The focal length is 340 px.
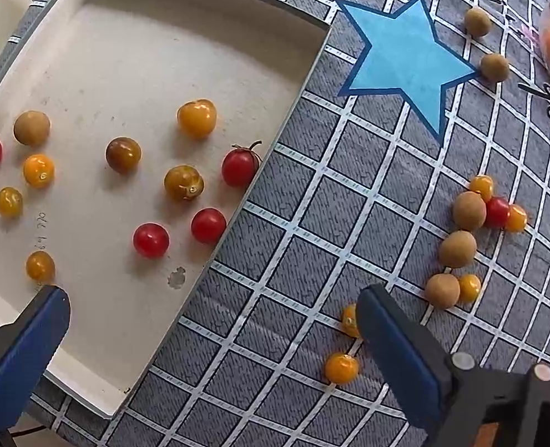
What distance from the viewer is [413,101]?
230 millimetres

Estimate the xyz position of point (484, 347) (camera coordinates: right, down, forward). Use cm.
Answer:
(17.4, 10.2, 22.7)

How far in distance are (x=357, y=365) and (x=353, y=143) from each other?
147 mm

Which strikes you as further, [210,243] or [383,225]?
[383,225]

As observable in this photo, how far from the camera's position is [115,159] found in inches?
7.63

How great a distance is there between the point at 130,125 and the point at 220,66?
0.077 metres

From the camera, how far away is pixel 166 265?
21.3 centimetres

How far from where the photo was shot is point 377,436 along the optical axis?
0.715ft

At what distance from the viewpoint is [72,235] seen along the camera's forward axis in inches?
8.17

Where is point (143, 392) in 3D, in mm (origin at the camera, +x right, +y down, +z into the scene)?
(-87, 123, 210)

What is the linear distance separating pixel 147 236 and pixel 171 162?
0.177 feet

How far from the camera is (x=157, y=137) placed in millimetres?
215

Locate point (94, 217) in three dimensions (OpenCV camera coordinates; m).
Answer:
(-0.122, -0.002, 0.209)

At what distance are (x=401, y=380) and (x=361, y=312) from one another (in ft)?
0.096

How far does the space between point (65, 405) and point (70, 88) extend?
251 millimetres

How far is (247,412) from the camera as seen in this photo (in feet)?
0.705

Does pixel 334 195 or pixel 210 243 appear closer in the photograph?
pixel 210 243

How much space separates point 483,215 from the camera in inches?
8.14

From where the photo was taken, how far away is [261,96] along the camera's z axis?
0.221 m

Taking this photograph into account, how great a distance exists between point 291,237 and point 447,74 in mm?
183

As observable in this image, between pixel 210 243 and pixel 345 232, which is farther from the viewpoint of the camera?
pixel 345 232
